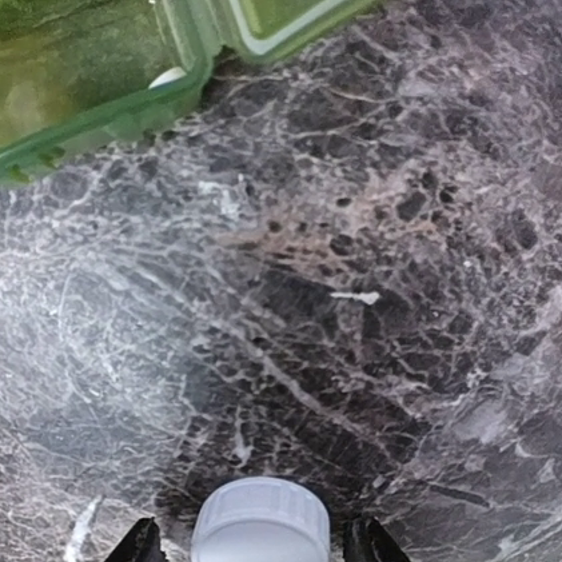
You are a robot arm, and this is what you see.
How far must the end effector travel sideways and vertically to aim directly at the cap at pixel (262, 527) in inches? Return JSON. Positive means right and down. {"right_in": 0.0, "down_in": -0.5}
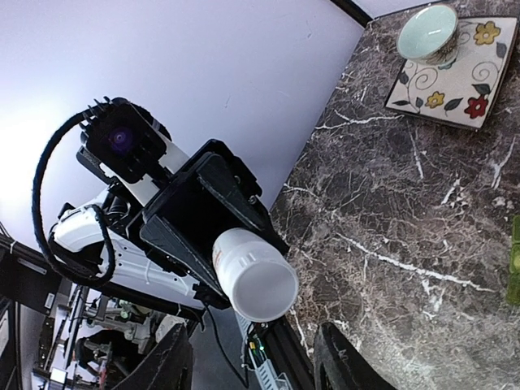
How far must the end effector travel sideways and vertically to aim directly at the flowered square plate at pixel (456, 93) in inches? Return JSON. Positive means right and down. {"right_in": 11.5, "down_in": -3.4}
